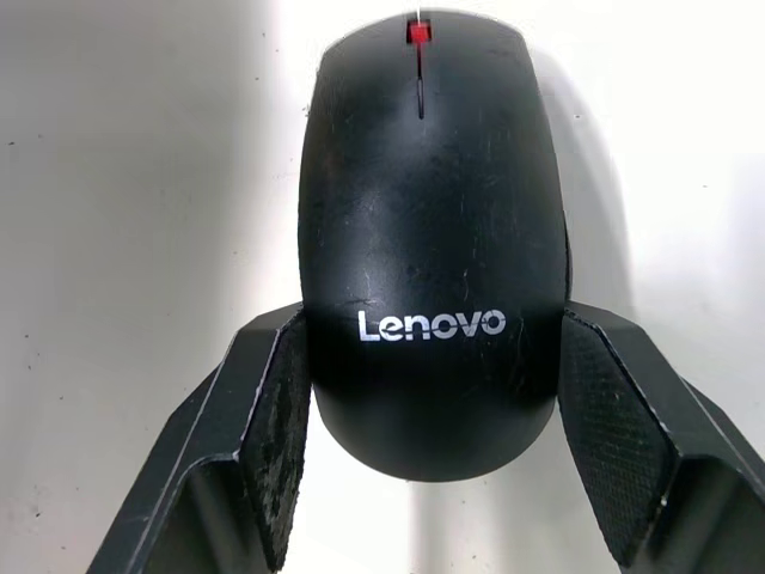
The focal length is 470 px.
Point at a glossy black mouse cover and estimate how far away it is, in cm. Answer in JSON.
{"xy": [432, 236], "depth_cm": 8.4}
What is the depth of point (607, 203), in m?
0.12
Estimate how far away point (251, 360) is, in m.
0.07
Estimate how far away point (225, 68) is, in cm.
14.0
